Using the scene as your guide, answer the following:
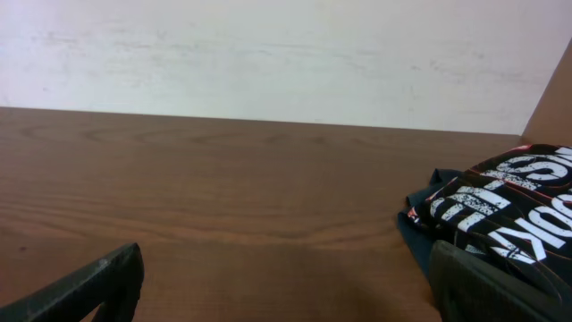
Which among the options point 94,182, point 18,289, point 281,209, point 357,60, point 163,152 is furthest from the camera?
point 357,60

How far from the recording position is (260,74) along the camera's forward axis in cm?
58.2

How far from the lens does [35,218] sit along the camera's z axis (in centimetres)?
34.1

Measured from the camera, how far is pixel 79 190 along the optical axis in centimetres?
39.2

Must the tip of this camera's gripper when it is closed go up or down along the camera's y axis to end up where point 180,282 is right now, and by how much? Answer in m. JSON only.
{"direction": "down", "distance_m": 0.084}

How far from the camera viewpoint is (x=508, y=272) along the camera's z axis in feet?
0.691

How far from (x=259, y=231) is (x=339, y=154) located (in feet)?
0.781

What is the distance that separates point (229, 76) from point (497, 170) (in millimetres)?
472

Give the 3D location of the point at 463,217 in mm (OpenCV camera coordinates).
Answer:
(159, 51, 254)

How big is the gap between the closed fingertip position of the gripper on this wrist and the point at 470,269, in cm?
5.3

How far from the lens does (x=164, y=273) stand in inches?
11.36

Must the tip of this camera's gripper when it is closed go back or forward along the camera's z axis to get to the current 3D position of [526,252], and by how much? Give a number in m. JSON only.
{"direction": "forward", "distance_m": 0.117}

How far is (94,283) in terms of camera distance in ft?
0.239

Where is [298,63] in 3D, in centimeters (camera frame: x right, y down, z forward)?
(2.9, -18.8, 57.1)

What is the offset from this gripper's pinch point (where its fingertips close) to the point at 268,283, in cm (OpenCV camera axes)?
(-1.4, 8.7, 19.0)

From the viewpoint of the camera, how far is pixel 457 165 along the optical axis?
0.512m

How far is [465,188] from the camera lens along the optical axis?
288 millimetres

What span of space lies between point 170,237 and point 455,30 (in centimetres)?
59.8

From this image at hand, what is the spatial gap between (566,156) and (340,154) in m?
0.296

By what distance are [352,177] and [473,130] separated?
37.7 centimetres

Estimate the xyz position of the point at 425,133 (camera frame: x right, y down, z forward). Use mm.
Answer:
(308, -56, 624)

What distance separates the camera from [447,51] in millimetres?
558

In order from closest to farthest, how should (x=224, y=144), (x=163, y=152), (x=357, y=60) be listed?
(x=163, y=152)
(x=224, y=144)
(x=357, y=60)

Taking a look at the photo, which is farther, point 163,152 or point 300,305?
point 163,152

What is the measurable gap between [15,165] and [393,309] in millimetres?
548

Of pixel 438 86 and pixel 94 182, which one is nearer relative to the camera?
pixel 94 182

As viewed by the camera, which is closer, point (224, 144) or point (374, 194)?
point (374, 194)
